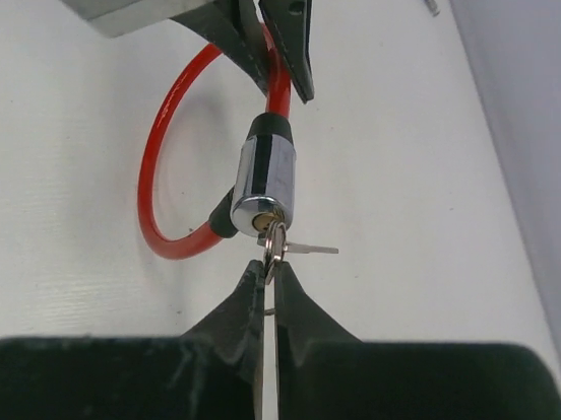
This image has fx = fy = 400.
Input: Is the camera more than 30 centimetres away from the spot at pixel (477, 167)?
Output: Yes.
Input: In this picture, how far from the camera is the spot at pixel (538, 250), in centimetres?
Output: ~56.1 centimetres.
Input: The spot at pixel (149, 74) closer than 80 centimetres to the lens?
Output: Yes.
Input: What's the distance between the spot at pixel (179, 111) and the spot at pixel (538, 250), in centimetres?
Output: ~52.0 centimetres.
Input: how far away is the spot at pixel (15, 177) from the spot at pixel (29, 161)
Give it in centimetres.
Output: ~1.6 centimetres.
